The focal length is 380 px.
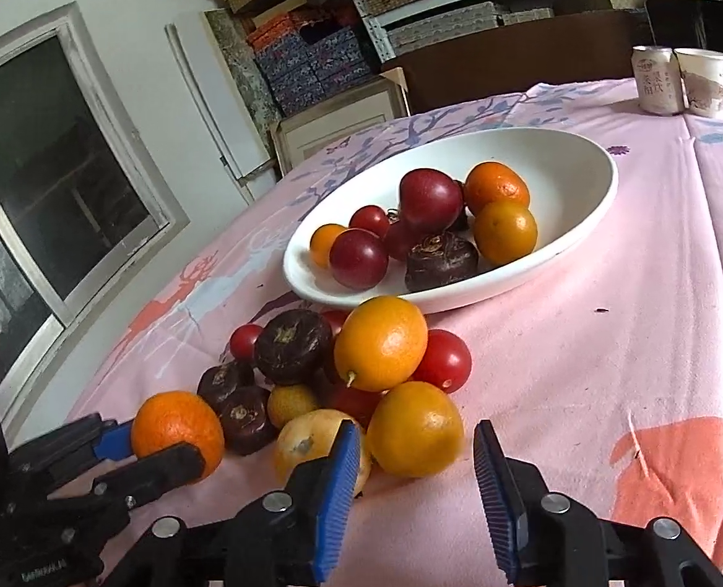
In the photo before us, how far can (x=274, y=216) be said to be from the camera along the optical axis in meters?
0.53

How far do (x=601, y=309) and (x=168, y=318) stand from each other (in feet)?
1.44

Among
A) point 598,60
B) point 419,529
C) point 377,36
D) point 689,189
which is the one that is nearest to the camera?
point 419,529

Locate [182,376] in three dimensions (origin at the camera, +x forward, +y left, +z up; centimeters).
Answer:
(30.2, 15.9, -6.7)

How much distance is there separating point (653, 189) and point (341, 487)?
11.42 inches

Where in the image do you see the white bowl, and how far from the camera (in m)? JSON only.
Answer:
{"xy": [570, 161], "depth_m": 0.258}

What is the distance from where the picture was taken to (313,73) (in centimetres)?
146.0

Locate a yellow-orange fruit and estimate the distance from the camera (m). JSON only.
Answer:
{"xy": [415, 437], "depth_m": 0.126}

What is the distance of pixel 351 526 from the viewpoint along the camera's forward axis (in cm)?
13.2

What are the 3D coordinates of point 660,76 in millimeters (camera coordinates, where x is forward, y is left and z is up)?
(299, -341, 283)

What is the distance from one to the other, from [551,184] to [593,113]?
251mm

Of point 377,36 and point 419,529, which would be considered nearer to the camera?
point 419,529

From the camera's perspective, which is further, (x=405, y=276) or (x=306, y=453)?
(x=405, y=276)

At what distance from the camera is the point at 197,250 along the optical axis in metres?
1.41

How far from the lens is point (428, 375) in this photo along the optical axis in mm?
160

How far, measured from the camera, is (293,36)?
1378 mm

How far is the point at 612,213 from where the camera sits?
0.22 meters

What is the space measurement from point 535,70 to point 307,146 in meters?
0.94

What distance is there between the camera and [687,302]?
0.14 metres
